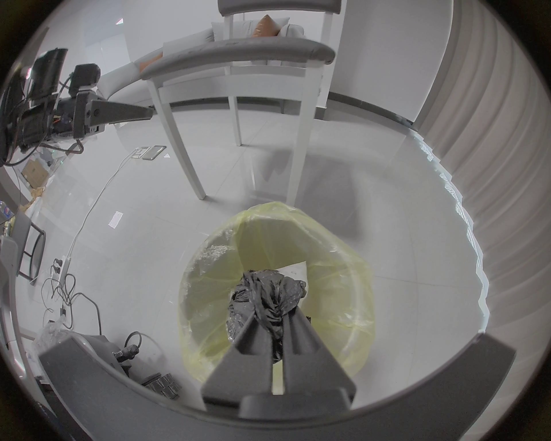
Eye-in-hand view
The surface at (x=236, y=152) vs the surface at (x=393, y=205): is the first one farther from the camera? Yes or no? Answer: Yes.
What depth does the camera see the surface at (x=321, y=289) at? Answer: 20.9 centimeters.
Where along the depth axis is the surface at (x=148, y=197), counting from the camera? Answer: 52.7 centimeters.
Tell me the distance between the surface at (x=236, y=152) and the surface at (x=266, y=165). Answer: 19.0 centimeters.
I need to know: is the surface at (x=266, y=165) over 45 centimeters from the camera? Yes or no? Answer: Yes.
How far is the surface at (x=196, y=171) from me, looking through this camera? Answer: 60.7 centimeters.
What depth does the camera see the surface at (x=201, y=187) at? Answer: 49.7 centimeters.
